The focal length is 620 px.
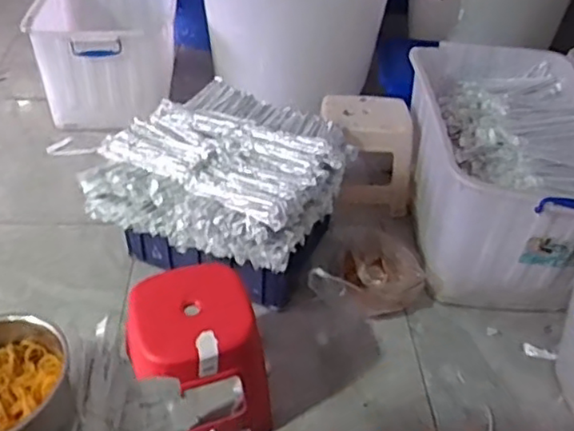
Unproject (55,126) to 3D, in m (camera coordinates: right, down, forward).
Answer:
(-0.855, -0.330, 2.306)

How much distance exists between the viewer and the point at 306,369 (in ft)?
5.209

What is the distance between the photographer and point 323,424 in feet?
4.922

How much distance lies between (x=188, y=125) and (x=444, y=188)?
0.717 m

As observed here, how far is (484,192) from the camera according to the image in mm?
1473

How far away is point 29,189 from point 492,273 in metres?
1.463

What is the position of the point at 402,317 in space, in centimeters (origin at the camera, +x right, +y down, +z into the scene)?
(31.2, 27.3, 171.5)

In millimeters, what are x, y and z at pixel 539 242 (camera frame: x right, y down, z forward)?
(615, 65, 1524)

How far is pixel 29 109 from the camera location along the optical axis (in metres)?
2.398

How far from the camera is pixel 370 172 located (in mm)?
2033

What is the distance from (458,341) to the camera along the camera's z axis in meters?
1.700

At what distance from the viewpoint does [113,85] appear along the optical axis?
85.31 inches

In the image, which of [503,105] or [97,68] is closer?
[503,105]

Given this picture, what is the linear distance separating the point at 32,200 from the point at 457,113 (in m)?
1.396

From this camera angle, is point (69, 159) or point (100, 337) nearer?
point (100, 337)

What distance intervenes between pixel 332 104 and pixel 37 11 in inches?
44.19

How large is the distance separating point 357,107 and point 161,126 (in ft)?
1.984

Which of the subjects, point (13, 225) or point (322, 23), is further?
point (322, 23)

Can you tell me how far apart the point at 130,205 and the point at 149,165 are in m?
0.107

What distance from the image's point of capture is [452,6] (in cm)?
250.8

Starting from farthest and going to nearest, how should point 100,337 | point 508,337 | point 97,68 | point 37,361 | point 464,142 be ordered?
point 97,68 > point 464,142 > point 508,337 > point 100,337 > point 37,361

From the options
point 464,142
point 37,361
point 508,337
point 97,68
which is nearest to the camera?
point 37,361

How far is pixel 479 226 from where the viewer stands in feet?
5.112
